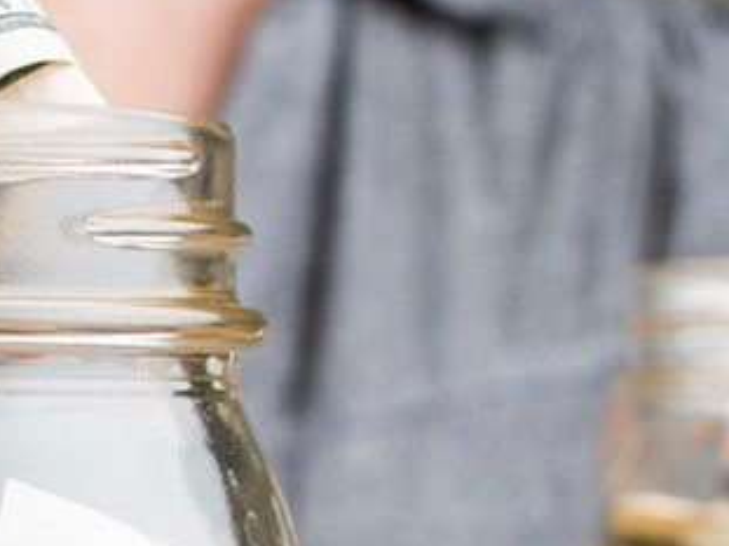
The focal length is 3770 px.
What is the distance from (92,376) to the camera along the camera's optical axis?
433mm

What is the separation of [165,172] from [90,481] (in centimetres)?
4

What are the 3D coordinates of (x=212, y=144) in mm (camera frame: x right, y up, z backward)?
(-18, 15, -446)

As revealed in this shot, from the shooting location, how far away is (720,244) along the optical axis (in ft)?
5.59

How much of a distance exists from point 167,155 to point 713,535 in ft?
0.86

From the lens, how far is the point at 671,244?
1.72 meters

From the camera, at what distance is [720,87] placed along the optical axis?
5.74ft

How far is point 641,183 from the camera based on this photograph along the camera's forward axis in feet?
5.74

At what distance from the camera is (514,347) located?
1.71 metres

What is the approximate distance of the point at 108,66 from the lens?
1.66 metres

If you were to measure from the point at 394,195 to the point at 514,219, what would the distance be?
0.06 meters

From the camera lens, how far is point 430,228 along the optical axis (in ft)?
5.64

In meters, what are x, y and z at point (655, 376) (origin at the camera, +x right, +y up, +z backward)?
(0.06, -0.02, -0.77)

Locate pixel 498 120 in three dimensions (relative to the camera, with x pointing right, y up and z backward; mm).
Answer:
(58, 69, -1739)

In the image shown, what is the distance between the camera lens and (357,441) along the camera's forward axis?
5.38 ft
